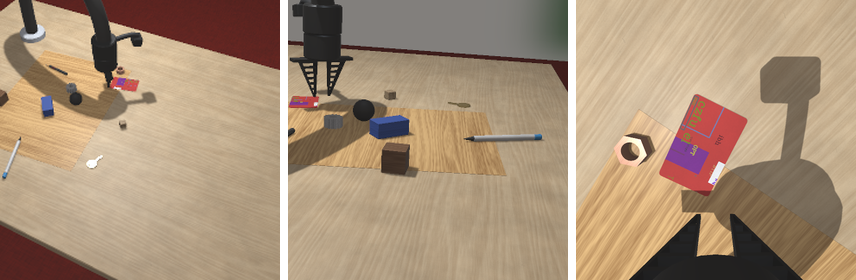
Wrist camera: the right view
<question>Say whether I should move up or down, in my camera's view, to point at the nut at pixel (626, 153).
A. down B. up</question>
<answer>B.</answer>
<question>Say whether I should move up or down, in my camera's view, to point at the card at pixel (702, 145).
A. down B. up</question>
<answer>B.</answer>
<question>Determine the left-right offset of the nut at pixel (626, 153) from the fingertips.
A. right: 3.2 inches B. left: 3.2 inches</question>
<answer>B.</answer>
<question>Is the card at pixel (702, 145) to your left, gripper-wise?
A. No B. Yes</question>
<answer>B.</answer>
